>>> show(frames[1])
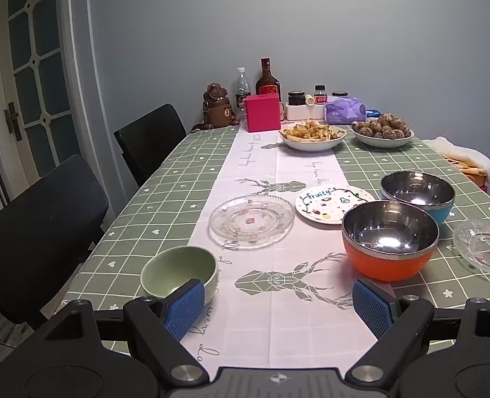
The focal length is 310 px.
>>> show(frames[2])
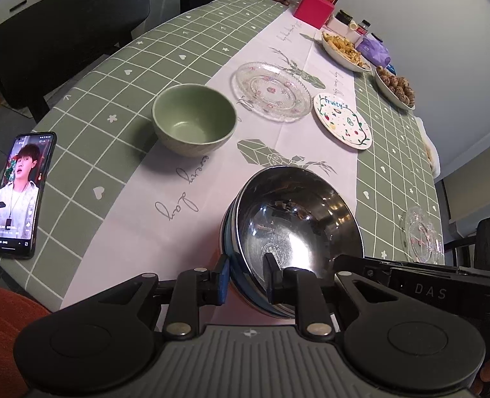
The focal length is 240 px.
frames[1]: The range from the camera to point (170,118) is 111 cm.
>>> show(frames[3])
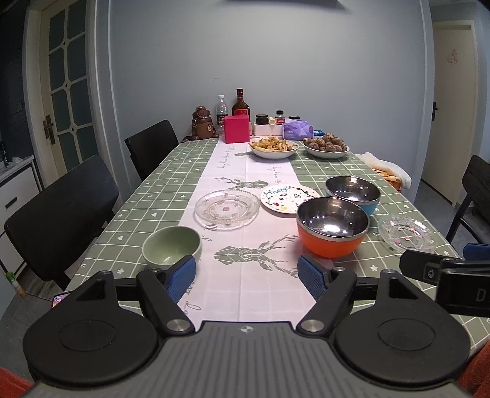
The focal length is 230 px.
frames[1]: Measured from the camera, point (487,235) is 39 cm away.
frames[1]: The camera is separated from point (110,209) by 155 cm.
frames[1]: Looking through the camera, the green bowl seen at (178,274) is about 40 cm away.
